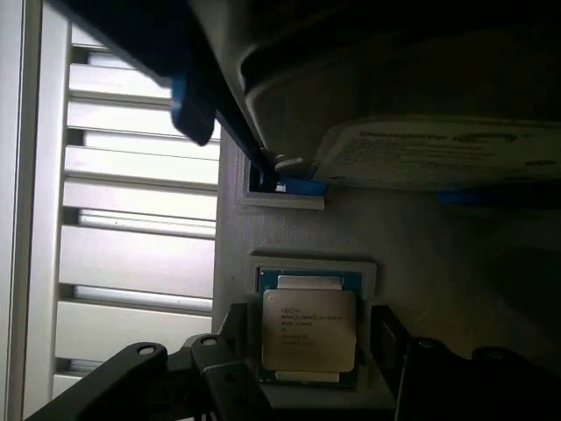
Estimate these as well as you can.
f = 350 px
- I want to know how far the matte grey plastic holder at <289, 230> is from the camera. Round it. Tell me briefly.
- Estimated at 0.16 meters.
- I want to know how far the cpu at <308, 329> is from the camera. Round it. Tell me briefly.
- Estimated at 0.15 meters.
- I want to know how far the spot at pixel <550, 300> is from the camera. Round it. Tell me briefly.
- Estimated at 0.16 meters.
- I want to know how far the spot at pixel <544, 288> is from the camera. Round it. Tell me briefly.
- Estimated at 0.16 meters.
